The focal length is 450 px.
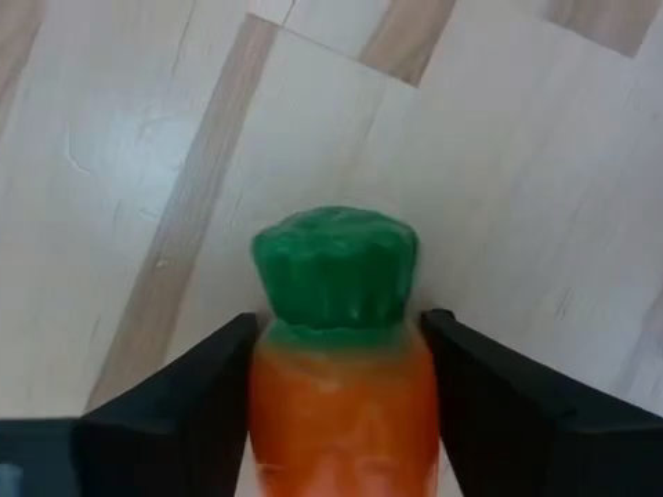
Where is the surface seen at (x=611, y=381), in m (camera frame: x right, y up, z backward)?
(0.069, -0.033, -0.116)

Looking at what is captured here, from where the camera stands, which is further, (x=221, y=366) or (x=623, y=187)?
(x=623, y=187)

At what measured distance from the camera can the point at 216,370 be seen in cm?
7.3

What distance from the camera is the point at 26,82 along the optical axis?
10.1 cm

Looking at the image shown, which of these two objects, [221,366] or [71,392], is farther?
[71,392]

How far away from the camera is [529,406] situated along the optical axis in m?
0.065

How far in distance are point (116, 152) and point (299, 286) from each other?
0.189 ft

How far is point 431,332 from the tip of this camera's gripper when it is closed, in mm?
24

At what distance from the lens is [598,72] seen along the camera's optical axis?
0.357ft

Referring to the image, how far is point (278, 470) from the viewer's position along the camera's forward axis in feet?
0.271

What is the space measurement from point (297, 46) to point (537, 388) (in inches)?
3.37

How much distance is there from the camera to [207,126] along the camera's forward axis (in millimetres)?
104

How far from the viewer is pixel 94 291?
0.106m

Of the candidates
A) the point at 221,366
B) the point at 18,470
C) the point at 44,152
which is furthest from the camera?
the point at 44,152

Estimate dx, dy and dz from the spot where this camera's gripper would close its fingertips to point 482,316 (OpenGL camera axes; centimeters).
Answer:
(3.6, 0.4, -0.3)

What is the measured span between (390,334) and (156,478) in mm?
51

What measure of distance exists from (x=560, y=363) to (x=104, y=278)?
0.115 metres

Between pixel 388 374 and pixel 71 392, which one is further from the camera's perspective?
pixel 71 392

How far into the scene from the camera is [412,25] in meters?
0.105

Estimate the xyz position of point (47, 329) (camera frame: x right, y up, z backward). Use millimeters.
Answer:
(-72, -20, -106)

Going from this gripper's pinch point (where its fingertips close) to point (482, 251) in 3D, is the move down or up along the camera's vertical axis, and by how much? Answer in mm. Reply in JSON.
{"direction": "up", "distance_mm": 19}

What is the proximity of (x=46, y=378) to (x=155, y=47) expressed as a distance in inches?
3.42

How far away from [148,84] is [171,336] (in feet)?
0.200

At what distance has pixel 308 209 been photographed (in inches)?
4.24

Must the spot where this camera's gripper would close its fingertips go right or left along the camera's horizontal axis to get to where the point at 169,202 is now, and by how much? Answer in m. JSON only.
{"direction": "left", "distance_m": 0.040}

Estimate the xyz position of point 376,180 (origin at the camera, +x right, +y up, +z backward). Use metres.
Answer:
(0.010, 0.016, -0.108)

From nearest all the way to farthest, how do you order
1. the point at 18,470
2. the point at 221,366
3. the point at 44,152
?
1. the point at 18,470
2. the point at 221,366
3. the point at 44,152
